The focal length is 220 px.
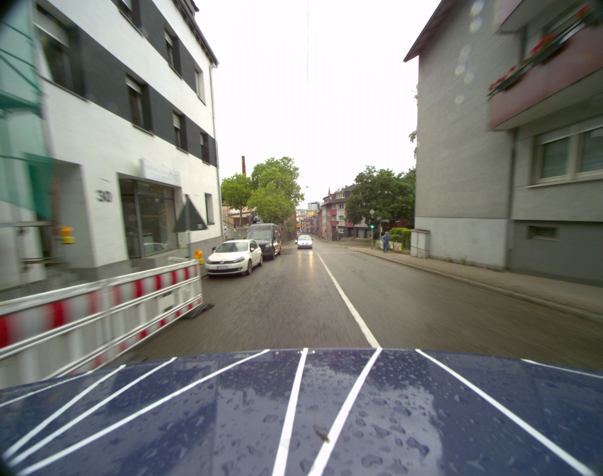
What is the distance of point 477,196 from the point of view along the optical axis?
800cm

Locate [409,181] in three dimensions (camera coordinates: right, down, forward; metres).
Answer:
(15.72, -8.17, 31.37)

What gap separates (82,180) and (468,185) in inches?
482

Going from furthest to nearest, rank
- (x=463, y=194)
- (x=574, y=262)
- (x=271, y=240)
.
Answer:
(x=271, y=240), (x=463, y=194), (x=574, y=262)

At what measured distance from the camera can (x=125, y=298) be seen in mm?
2988

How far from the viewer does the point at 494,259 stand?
737cm

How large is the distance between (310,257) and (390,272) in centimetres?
726

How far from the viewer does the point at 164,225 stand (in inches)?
383

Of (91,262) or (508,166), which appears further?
(508,166)

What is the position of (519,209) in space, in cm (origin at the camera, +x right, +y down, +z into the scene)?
(656, -86, 642)

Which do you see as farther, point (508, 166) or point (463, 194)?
point (463, 194)

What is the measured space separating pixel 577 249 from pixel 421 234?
21.5 ft

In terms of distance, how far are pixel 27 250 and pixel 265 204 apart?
1407 inches

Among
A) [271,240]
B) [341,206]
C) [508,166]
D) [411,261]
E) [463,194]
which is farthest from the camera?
[341,206]

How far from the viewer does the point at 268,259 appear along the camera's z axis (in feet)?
47.8

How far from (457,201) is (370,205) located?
31.9m

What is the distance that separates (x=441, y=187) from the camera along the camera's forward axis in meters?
10.2

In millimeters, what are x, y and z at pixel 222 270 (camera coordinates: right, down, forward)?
(-2966, 1213, 8301)

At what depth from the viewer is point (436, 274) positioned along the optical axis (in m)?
7.88

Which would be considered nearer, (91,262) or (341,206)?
(91,262)

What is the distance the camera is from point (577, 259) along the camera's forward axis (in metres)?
5.12

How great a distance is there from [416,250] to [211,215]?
39.2ft

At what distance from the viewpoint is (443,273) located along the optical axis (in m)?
7.99
